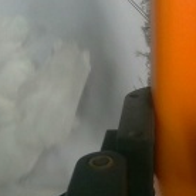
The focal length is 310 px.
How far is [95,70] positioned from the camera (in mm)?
206

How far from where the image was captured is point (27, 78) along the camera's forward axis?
196mm

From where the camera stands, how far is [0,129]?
189mm

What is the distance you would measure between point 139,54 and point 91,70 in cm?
3.5

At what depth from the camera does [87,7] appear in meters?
0.212

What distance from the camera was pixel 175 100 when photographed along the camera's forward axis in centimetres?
8.5

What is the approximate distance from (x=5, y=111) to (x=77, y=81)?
4.6 centimetres

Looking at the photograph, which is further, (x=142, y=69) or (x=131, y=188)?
(x=142, y=69)

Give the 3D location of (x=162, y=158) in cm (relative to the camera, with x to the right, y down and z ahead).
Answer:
(1.9, 1.8, 9.0)

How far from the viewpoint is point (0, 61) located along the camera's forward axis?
197mm

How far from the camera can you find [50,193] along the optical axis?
195mm

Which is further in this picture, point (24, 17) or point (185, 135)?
point (24, 17)

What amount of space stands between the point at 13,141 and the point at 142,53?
0.099m

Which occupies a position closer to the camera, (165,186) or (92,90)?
(165,186)

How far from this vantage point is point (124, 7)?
0.214m

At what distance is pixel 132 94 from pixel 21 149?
0.343ft

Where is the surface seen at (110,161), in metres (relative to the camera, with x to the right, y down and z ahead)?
(0.003, 0.015, 0.073)

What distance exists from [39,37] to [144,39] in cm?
6.9

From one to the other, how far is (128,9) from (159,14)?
0.138 metres

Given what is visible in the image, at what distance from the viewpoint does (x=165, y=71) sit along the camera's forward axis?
0.085 meters

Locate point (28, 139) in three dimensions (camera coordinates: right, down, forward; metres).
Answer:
(-0.039, 0.025, 0.192)
